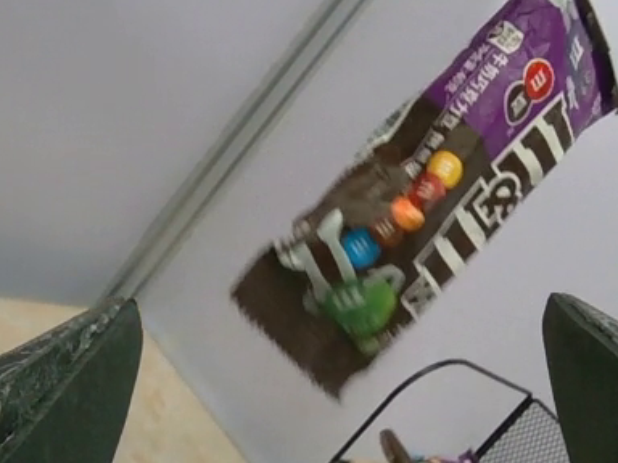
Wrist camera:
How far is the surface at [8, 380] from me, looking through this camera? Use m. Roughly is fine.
~0.10 meters
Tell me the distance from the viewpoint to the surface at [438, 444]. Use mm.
~639 millimeters
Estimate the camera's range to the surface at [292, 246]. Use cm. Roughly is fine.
~18 centimeters
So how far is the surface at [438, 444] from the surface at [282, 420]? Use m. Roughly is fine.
~0.17 meters
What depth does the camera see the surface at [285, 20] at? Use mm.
~742 millimeters
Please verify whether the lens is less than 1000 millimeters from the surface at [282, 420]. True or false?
true
